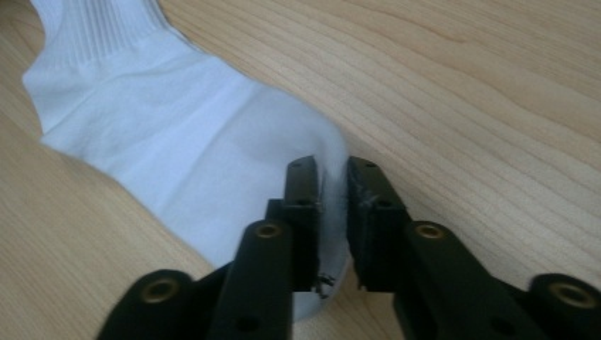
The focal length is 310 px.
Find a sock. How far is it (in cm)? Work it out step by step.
Pixel: (194, 133)
Edge pixels: (143, 203), (234, 70)
Span in pixels = √((234 - 143)² + (203 - 70)²) = 161 px
True span ≈ 8.5 cm
Distance = focal length × true span / span in pixels = 310 × 8.5 / 161 = 16.4 cm
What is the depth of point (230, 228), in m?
0.13
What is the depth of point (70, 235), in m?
0.16
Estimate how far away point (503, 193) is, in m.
0.13
